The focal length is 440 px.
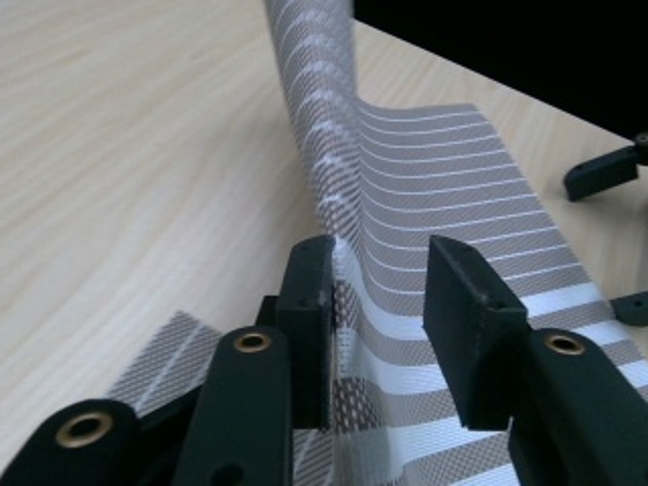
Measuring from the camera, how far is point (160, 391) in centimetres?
17.5

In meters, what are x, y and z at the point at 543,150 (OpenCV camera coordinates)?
(0.153, -0.064, 0.299)

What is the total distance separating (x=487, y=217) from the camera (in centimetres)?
25.3

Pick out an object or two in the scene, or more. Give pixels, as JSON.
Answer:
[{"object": "mat", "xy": [359, 252]}]

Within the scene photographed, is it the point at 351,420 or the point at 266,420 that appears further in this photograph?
the point at 351,420

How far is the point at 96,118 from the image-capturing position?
26.4 cm

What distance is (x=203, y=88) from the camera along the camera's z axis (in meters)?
0.293

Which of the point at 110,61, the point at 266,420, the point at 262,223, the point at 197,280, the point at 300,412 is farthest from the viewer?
the point at 110,61

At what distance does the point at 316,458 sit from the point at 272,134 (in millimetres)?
186

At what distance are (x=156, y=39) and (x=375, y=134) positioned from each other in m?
0.174

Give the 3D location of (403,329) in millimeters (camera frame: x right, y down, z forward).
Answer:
(38, 41, 206)

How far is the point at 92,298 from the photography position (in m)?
0.197

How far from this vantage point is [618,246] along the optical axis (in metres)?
0.255

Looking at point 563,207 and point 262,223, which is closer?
point 262,223

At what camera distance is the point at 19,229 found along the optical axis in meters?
0.214

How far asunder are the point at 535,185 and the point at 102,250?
0.253 meters

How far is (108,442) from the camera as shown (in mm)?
54

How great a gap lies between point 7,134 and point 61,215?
2.78 inches
